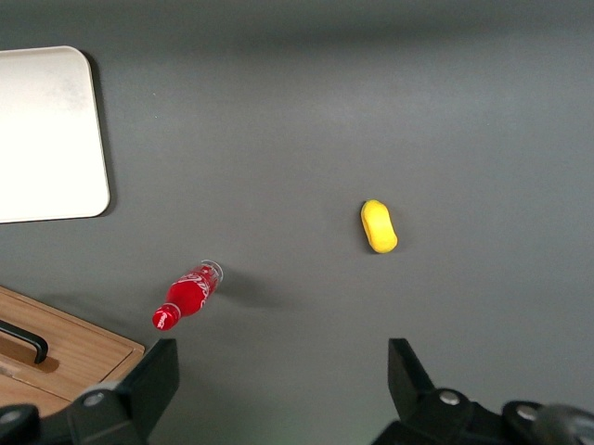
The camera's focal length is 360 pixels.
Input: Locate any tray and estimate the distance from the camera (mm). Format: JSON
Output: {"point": [46, 134], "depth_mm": 573}
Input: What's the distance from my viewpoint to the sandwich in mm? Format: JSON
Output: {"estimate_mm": null}
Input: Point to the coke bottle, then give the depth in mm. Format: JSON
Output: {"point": [187, 295], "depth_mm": 483}
